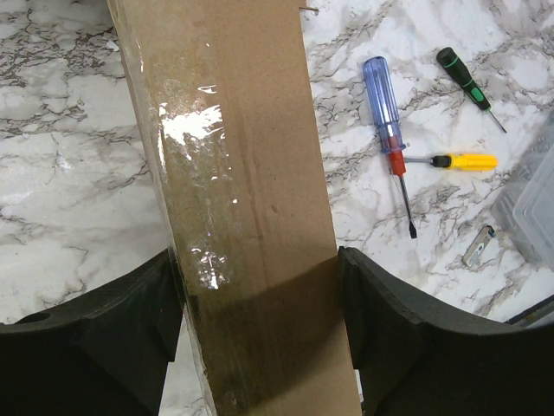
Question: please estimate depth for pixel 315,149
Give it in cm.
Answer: I'd say 12.7 centimeters.

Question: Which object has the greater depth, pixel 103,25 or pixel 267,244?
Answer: Pixel 103,25 is further away.

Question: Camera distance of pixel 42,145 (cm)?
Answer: Depth: 24.5 centimeters.

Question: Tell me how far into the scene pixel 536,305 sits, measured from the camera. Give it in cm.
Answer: It's roughly 50.3 centimeters from the lens.

